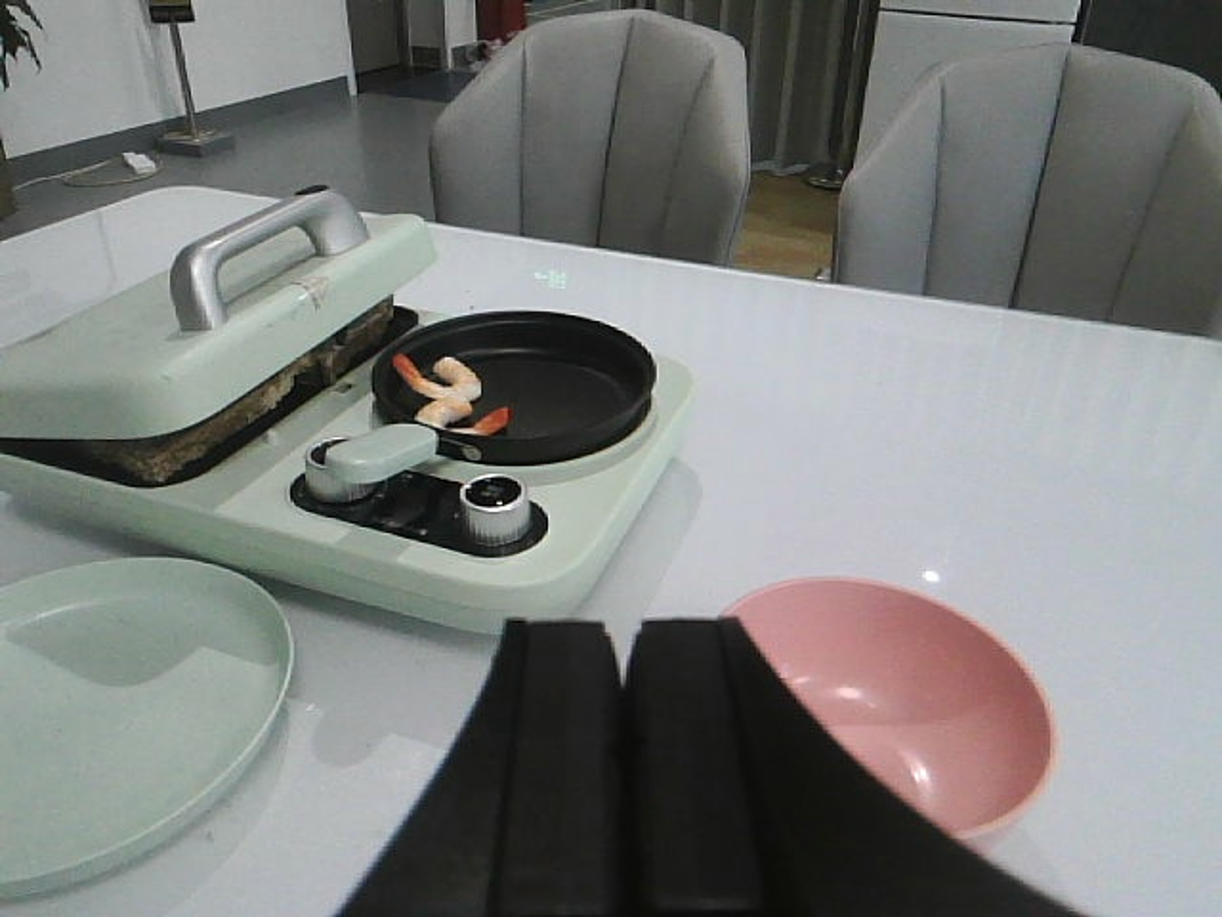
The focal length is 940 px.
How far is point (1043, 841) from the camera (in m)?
0.372
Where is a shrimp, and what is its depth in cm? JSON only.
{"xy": [461, 386], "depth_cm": 55.3}
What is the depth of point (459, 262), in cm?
91.6
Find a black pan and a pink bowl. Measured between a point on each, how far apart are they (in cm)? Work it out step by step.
Black pan: pixel (575, 381), depth ≈ 58.6 cm
Pink bowl: pixel (909, 682), depth ≈ 40.1 cm
Gap in the image plane ≈ 20.3 cm
Depth gap = 58.6 − 40.1 = 18.5 cm
Straight-line distance = √(gap in the image plane² + depth gap²) = √(20.3² + 18.5²) = 27.5 cm
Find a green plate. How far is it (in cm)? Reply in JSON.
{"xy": [146, 667], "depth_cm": 43.4}
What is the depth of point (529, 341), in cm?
61.5
